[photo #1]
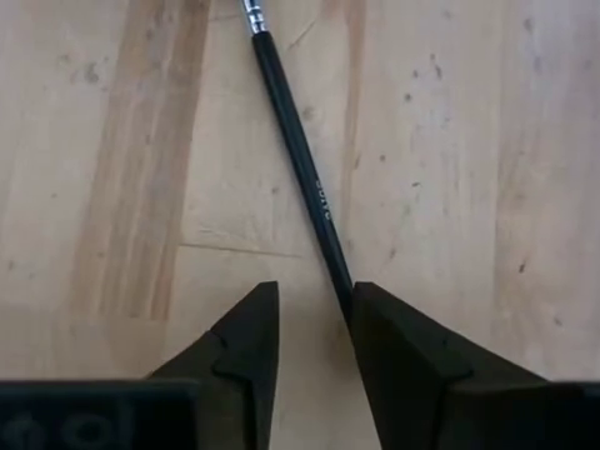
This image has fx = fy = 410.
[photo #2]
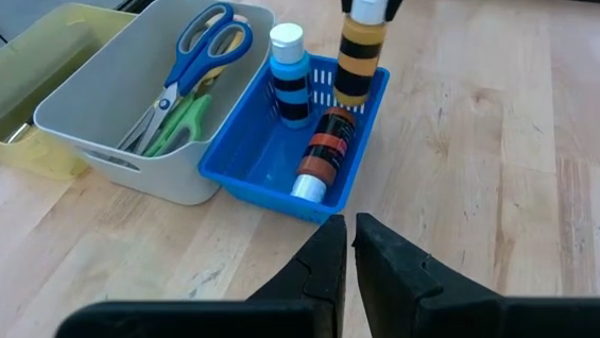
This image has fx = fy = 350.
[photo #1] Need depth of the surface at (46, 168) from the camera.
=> Approx. 108 mm
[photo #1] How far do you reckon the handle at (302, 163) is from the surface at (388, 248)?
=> Approx. 36 mm
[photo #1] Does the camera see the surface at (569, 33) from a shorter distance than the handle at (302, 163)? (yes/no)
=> No
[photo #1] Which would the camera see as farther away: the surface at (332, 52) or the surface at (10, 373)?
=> The surface at (332, 52)
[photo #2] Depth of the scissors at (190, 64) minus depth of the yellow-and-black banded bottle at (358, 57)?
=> Approx. 64 mm
